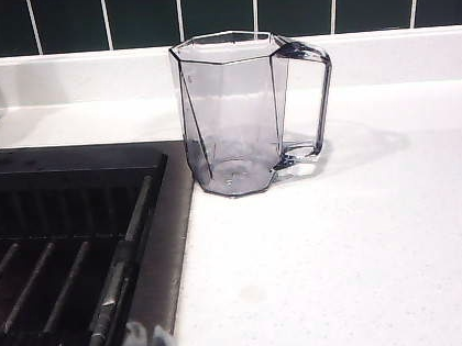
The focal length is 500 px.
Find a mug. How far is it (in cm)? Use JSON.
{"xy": [243, 110], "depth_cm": 32.2}
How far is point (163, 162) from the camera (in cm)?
40.3
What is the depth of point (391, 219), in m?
0.31
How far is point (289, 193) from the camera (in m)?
0.35
